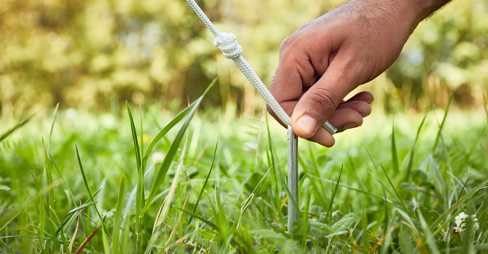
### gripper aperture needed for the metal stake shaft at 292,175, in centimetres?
Roughly 0.8 centimetres

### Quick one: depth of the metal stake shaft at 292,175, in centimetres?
Roughly 32.4 centimetres

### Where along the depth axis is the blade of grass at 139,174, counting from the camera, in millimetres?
Roughly 298 millimetres

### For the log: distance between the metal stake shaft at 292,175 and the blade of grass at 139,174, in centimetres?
Roughly 12.8 centimetres

